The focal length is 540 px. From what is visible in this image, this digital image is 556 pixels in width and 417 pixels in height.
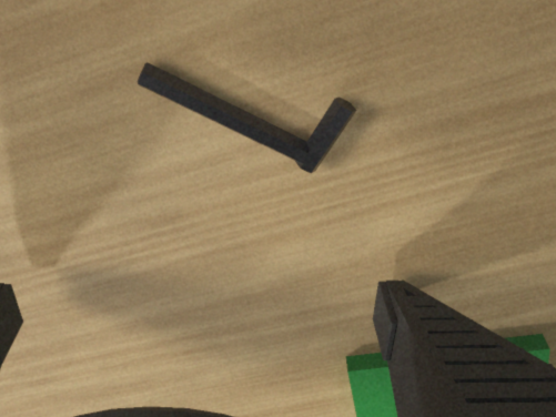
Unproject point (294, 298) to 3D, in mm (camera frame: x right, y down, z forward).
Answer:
(4, 24, 145)

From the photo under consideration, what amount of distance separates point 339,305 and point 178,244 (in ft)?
0.152

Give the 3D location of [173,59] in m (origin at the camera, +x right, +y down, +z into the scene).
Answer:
(-0.021, -0.030, 0.108)

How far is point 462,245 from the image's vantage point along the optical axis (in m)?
0.134

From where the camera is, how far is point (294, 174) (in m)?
0.123

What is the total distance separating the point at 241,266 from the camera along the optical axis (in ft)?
0.454

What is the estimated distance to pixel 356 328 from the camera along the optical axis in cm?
15.1

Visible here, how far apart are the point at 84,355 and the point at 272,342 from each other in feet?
0.185

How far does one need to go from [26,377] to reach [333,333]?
97 mm

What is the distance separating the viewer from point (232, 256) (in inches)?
5.38

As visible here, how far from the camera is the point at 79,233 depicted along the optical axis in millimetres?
133

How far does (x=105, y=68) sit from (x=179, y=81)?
0.052ft

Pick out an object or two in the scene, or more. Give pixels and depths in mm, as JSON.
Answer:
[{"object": "hex key", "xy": [251, 123], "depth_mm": 111}]

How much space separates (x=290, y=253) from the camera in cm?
13.6

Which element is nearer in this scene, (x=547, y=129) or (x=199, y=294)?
(x=547, y=129)

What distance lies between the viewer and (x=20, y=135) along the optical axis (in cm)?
11.8
